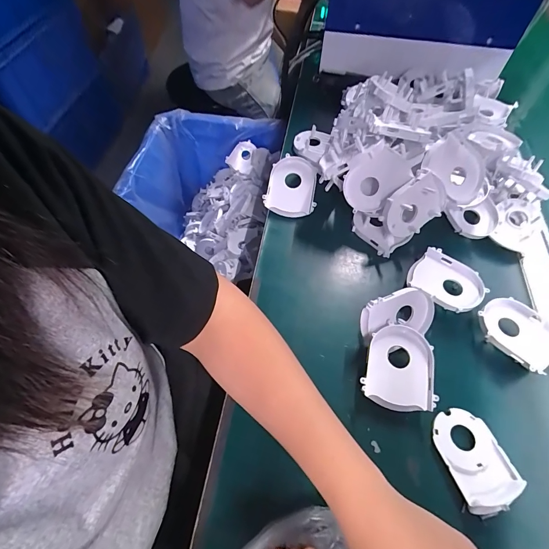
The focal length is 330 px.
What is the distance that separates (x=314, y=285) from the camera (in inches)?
16.47

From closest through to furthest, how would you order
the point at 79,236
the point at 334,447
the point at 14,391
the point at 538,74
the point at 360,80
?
the point at 14,391 < the point at 79,236 < the point at 334,447 < the point at 360,80 < the point at 538,74

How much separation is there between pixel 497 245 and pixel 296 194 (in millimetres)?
277

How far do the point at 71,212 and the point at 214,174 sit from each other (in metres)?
0.728

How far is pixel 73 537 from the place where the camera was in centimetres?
23.1

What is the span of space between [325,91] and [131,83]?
139.0 cm

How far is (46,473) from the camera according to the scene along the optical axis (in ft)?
0.678

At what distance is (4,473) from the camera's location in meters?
0.191

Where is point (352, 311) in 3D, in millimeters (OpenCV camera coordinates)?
(93, 44, 394)

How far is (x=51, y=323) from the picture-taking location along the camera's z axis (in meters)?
0.206

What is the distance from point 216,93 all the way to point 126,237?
37.49 inches

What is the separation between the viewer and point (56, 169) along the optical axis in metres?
0.197

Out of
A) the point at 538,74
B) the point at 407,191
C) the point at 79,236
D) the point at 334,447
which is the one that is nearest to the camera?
the point at 79,236

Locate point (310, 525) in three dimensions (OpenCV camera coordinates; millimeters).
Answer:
(29, 202, 265)

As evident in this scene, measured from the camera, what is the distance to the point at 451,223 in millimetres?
447

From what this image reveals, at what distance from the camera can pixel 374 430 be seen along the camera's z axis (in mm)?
329

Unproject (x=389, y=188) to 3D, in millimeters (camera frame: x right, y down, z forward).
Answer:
(142, -107, 407)

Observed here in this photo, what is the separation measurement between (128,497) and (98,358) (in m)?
0.161

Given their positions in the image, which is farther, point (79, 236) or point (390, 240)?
point (390, 240)

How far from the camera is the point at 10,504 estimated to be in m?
0.190

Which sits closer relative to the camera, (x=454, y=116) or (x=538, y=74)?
(x=454, y=116)

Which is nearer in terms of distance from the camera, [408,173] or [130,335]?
[130,335]

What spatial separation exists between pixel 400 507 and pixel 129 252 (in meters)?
0.265
